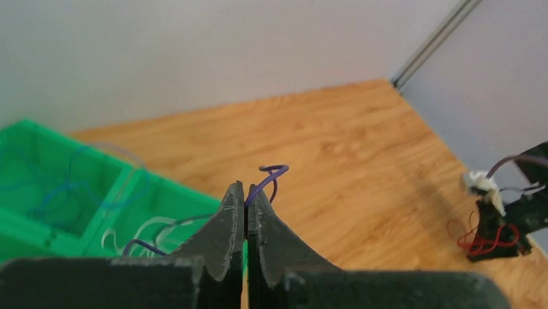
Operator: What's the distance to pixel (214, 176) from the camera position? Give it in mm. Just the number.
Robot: 570
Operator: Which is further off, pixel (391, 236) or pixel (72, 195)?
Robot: pixel (391, 236)
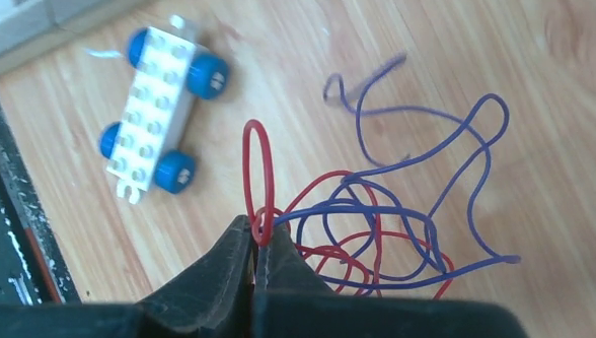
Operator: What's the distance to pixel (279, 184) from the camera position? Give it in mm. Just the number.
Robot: 270
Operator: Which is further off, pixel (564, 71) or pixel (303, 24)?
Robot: pixel (303, 24)
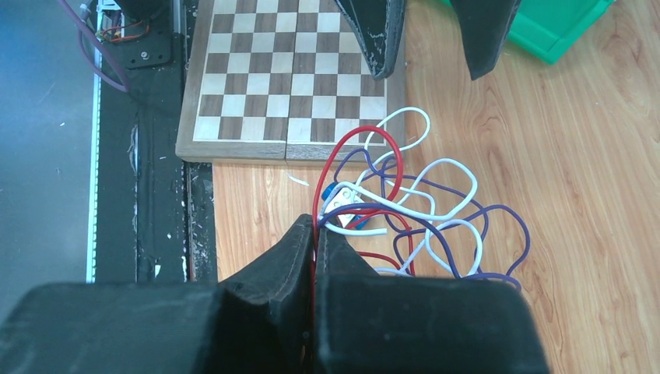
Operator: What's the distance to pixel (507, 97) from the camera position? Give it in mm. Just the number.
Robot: 429
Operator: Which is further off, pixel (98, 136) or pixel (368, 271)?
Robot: pixel (98, 136)
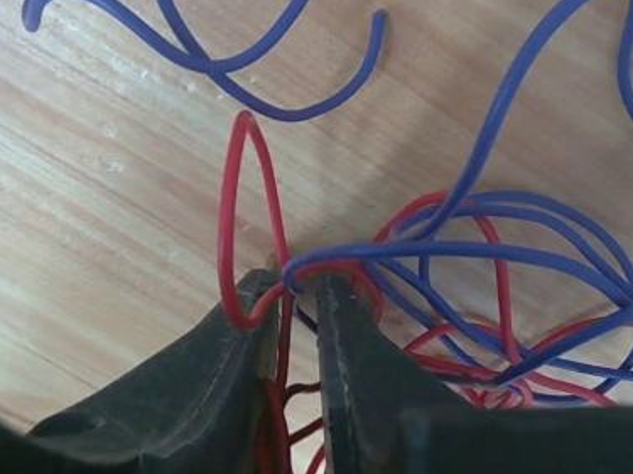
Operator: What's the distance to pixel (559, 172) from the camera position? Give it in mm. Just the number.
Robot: 127
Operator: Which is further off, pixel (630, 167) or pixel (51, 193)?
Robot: pixel (51, 193)
